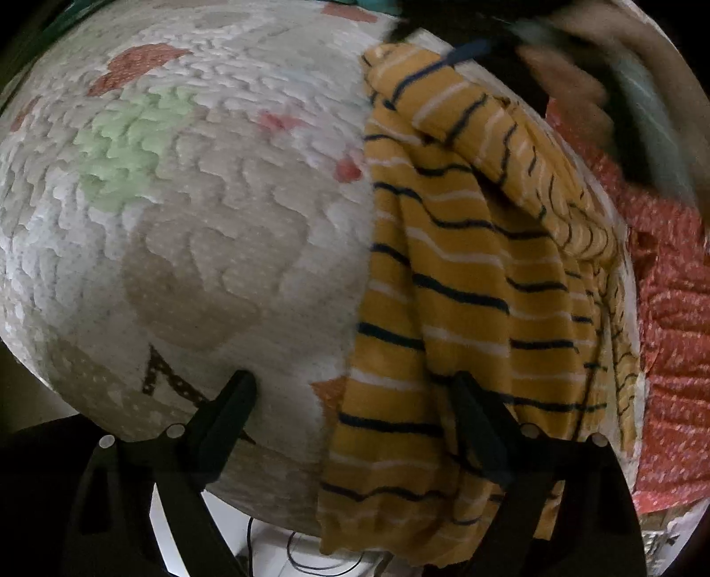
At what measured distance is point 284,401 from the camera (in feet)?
0.39

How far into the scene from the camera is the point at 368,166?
0.17m

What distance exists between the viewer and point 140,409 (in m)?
0.10

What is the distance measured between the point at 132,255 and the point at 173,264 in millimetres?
26

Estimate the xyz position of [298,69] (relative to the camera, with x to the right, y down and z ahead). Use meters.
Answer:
(-0.049, -0.209, 0.181)

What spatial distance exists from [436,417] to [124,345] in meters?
0.16

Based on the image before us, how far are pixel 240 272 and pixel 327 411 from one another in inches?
3.08

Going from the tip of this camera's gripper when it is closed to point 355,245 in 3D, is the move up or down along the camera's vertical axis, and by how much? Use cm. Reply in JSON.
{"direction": "up", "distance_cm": 6.3}

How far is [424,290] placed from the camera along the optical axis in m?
0.14

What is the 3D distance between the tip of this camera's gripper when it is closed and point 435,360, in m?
0.04

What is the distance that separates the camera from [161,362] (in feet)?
0.34

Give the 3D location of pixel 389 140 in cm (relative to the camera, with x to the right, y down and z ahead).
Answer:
(2.5, -10.7, 16.3)

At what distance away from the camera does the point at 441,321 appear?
5.31 inches

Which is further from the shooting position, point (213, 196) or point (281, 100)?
point (281, 100)

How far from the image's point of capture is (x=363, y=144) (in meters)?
0.17

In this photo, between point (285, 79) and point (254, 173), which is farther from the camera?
point (285, 79)

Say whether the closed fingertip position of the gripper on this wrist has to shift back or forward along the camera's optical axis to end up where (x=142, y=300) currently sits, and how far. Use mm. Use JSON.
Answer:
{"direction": "back", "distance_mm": 28}

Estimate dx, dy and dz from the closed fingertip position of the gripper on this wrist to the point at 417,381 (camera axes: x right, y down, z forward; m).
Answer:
(0.033, 0.007, 0.001)

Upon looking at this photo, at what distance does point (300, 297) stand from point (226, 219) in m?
0.06

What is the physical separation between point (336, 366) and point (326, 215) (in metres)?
0.08

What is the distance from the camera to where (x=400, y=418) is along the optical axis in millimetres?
125

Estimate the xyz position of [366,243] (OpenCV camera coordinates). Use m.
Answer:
(0.007, -0.030, 0.148)

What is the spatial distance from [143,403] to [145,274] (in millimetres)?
63

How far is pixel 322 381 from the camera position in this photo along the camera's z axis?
0.412 feet

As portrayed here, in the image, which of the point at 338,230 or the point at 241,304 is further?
the point at 338,230
